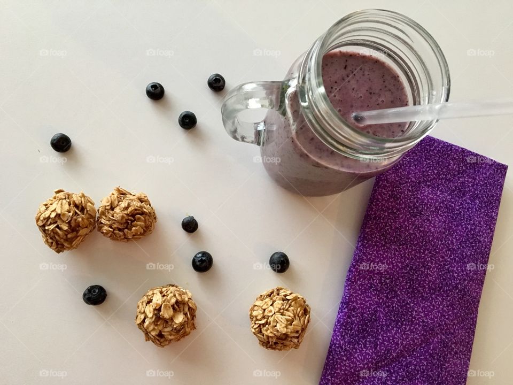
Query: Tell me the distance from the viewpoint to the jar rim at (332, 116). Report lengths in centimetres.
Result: 31.7
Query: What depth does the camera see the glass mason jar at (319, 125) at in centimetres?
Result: 32.6
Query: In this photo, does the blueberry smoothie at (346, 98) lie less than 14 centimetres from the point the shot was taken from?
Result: no
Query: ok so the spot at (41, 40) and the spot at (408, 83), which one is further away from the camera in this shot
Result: spot at (41, 40)
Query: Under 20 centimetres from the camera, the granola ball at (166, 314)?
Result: no
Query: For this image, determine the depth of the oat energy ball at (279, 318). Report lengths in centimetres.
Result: 38.5
